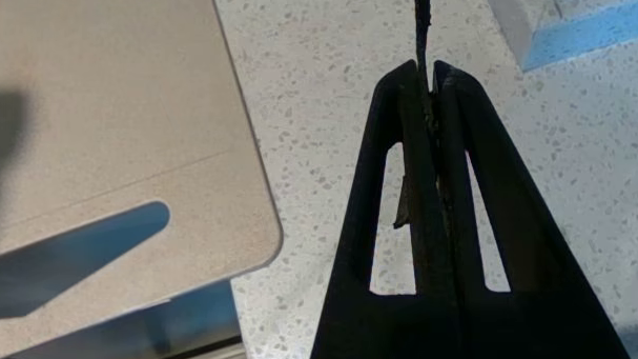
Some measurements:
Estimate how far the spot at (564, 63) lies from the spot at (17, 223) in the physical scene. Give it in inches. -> 11.9
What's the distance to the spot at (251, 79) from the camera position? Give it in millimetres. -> 376
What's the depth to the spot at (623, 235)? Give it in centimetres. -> 32.5
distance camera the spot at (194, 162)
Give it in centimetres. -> 36.3
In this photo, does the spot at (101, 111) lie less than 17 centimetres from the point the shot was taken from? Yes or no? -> No
